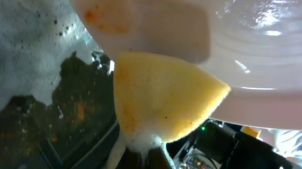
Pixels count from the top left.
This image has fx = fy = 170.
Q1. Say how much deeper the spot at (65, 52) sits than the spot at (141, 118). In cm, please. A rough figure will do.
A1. Looks like 4 cm.

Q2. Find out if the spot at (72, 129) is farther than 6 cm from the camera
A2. Yes

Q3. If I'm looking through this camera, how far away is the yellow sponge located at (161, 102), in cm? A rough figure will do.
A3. Estimated at 8 cm.

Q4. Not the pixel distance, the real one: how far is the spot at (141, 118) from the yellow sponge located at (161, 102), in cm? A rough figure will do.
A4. approx 1 cm

